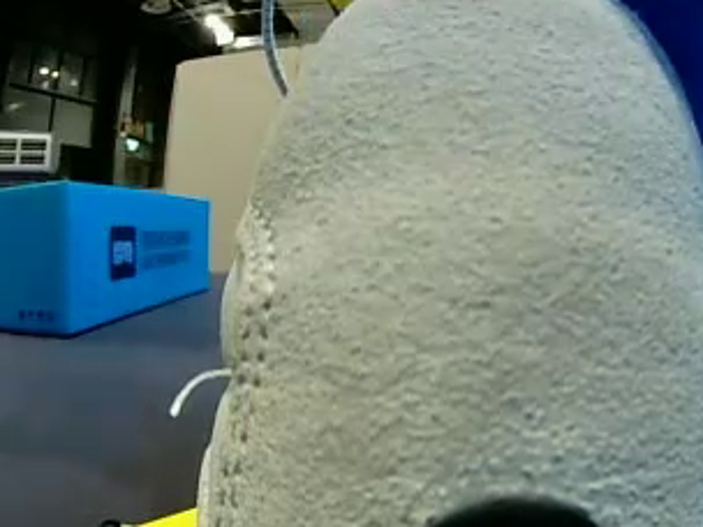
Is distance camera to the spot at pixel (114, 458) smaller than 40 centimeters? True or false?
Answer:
true
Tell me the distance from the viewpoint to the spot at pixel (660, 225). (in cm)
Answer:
5.5 centimeters
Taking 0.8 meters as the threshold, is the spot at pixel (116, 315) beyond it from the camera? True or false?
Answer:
false
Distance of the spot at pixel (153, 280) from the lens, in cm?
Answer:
57.0 centimeters
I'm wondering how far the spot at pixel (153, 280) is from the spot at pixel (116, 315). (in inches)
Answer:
3.7 inches
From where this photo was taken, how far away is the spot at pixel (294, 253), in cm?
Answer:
6.4 centimeters
